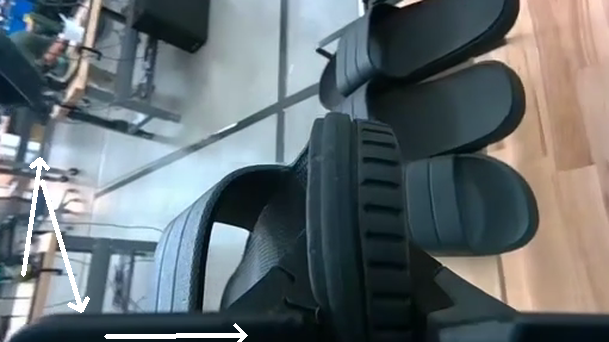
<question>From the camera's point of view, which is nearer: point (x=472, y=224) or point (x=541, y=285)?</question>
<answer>Point (x=472, y=224).</answer>
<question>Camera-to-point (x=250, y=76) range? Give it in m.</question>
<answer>About 2.79m.</answer>
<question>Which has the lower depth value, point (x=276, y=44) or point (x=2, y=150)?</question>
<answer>Point (x=276, y=44).</answer>
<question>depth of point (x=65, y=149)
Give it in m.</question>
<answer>About 5.24m.</answer>
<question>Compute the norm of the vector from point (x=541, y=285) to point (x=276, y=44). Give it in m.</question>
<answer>About 2.45m.</answer>
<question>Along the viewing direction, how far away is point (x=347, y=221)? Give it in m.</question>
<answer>About 0.08m.</answer>
